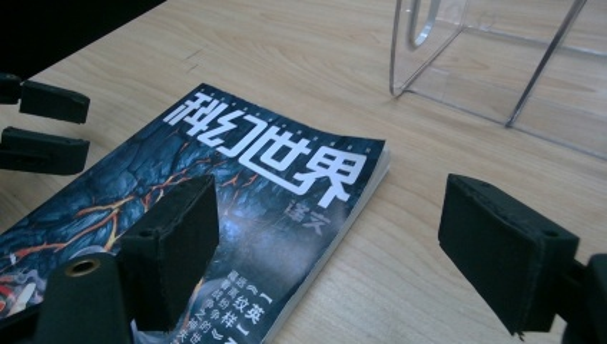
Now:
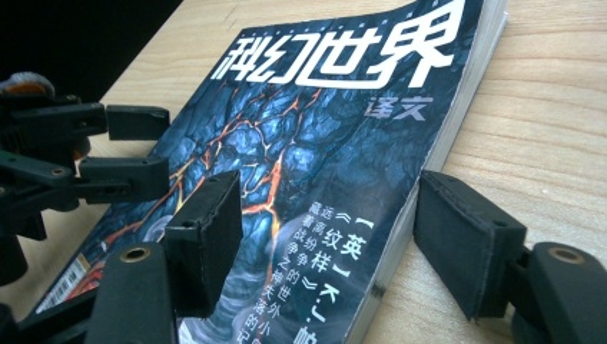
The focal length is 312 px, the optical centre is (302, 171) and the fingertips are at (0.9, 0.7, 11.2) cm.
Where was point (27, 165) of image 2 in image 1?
out of view
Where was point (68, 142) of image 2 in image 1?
out of view
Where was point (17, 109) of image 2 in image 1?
out of view
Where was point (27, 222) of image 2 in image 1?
out of view
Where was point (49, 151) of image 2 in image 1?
out of view
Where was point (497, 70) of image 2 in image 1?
[372, 204]
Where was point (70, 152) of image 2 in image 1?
out of view
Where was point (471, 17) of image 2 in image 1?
[366, 175]
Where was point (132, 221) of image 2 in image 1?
[53, 241]
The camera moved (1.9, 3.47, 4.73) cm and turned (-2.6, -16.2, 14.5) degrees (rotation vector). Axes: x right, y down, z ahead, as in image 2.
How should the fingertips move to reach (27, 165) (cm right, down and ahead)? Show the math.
Same point in image 1: out of view, so can't triangulate
Depth ≈ 14.4 cm
Right of the camera = (x - centre x) * depth / focal length = (27 - 302) * 14.4 / 312 = -12.7 cm
Down from the camera = (y - centre y) * depth / focal length = (165 - 171) * 14.4 / 312 = -0.3 cm
From the fingertips = (right, down, depth) - fingertips = (-12.7, -0.3, 14.4) - (0.9, 0.7, 11.2) = (-13.6, -1.0, 3.2) cm
Would the fingertips close on that exact spot? no
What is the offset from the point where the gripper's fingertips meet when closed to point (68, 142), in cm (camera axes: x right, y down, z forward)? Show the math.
Same point in image 1: out of view, so can't triangulate
Depth ≈ 20.9 cm
Right of the camera ≈ -15.9 cm
Down from the camera ≈ -2.0 cm
From the fingertips = (right, down, depth) - fingertips = (-15.9, -2.0, 20.9) - (0.9, 0.7, 11.2) = (-16.8, -2.7, 9.7) cm
Would the fingertips close on that exact spot? no
